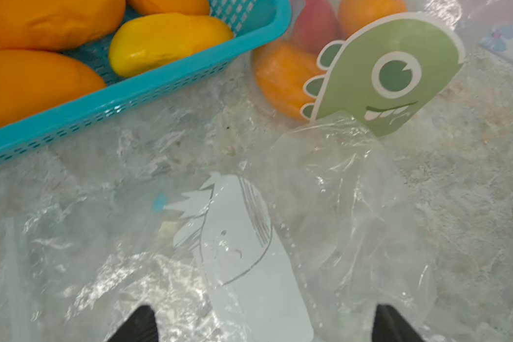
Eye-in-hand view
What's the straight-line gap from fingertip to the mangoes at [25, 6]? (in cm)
31.3 cm
